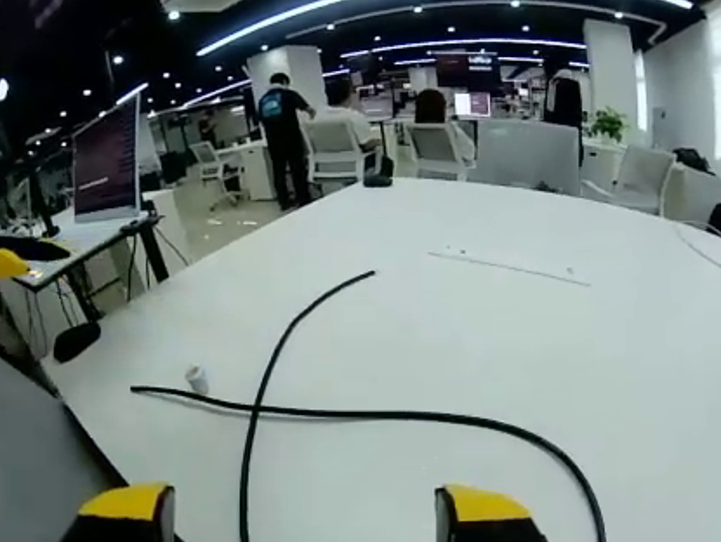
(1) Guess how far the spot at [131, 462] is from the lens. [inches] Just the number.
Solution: 10.9
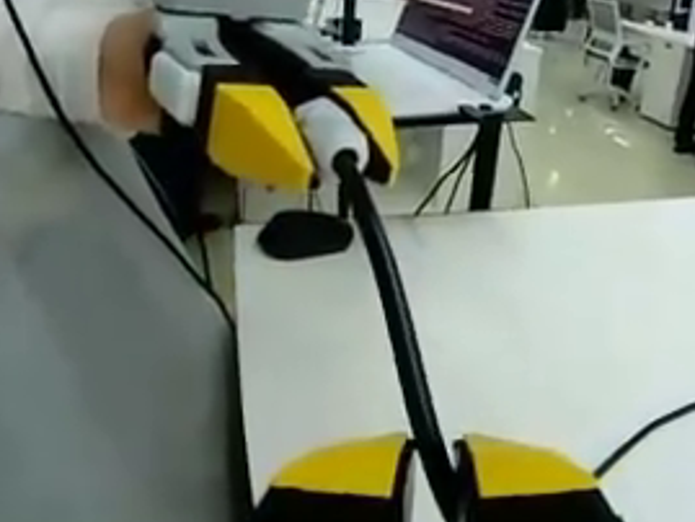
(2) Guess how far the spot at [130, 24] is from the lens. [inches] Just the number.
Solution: 10.2
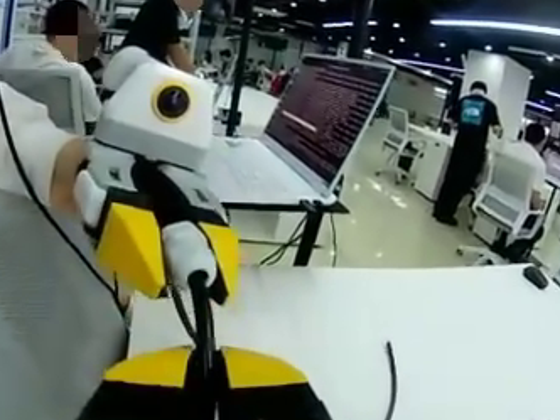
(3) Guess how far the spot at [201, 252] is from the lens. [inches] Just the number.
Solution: 5.8
